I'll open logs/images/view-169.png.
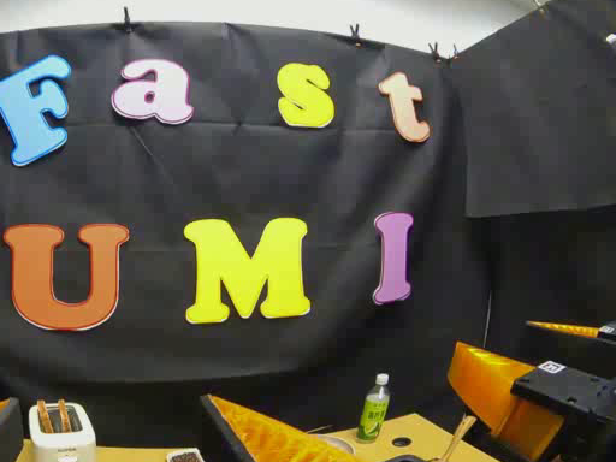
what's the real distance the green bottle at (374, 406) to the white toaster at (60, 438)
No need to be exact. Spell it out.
twenty-six inches
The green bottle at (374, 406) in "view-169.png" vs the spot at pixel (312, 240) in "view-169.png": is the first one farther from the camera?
no
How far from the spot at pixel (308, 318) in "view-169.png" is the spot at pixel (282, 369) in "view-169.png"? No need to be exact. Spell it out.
six inches
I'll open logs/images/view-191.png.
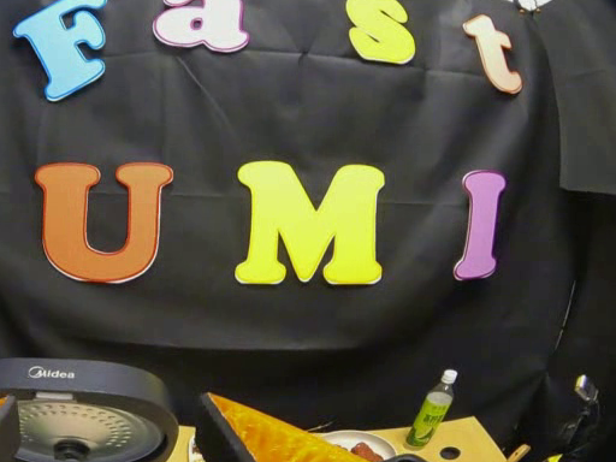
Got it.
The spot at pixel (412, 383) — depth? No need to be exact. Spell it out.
thirty-five inches
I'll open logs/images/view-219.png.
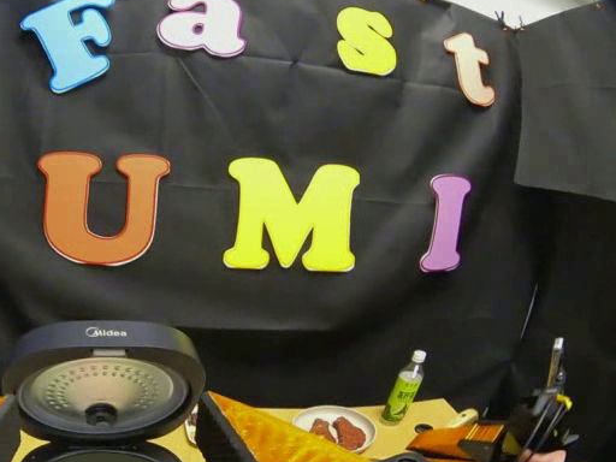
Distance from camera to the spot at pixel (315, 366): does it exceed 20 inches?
yes
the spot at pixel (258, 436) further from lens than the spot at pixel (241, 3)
no
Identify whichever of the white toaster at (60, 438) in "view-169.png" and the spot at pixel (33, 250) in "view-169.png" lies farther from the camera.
the spot at pixel (33, 250) in "view-169.png"
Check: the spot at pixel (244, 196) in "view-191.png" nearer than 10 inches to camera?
no
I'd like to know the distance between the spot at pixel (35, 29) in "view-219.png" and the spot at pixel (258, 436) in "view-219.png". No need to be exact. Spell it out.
forty-two inches
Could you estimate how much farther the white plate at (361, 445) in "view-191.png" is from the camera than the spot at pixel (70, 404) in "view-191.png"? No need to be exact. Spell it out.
sixteen inches
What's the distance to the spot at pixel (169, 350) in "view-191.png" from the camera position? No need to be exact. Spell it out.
thirty inches
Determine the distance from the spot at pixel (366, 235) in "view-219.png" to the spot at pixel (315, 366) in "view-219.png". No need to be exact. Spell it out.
fifteen inches
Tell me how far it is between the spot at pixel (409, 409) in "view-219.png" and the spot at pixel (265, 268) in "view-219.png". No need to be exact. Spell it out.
twenty-two inches
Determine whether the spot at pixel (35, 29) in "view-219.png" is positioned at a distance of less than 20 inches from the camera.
no
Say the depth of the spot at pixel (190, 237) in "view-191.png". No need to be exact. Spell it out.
thirty inches
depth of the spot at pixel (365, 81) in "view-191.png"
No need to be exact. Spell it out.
thirty-three inches
